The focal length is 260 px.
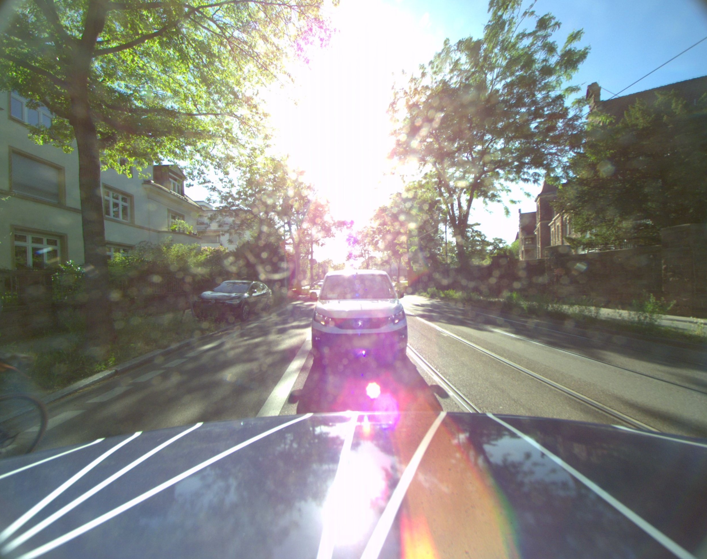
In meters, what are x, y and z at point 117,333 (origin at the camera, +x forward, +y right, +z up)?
(6.09, -5.49, -1.26)

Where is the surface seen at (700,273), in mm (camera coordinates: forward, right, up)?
(7451, 10100, 167)

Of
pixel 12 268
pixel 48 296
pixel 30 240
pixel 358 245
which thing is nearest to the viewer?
pixel 48 296

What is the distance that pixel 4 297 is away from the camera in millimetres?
9390

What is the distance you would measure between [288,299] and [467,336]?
14.0m

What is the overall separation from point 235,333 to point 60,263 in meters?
10.8

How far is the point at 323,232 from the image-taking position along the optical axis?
1524 inches

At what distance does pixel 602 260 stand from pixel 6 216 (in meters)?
23.7

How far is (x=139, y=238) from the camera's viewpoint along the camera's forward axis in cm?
1707

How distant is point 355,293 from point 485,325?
593cm

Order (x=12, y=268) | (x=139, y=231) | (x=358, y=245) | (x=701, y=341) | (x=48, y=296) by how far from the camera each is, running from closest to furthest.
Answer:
(x=701, y=341)
(x=48, y=296)
(x=12, y=268)
(x=139, y=231)
(x=358, y=245)

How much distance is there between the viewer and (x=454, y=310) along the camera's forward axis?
1306 centimetres

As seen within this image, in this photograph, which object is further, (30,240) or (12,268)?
(30,240)

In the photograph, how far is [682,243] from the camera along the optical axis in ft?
25.4

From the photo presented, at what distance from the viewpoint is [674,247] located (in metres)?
7.95

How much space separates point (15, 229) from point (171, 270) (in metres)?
5.38

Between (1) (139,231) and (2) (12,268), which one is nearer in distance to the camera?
(2) (12,268)

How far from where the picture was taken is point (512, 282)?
15.9m

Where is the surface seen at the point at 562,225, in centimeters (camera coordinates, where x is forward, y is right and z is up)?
(4197, 3404, 872)

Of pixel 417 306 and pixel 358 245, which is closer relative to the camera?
pixel 417 306

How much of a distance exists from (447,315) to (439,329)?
3.40m

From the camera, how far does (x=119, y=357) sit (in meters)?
5.30

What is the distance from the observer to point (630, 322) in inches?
239
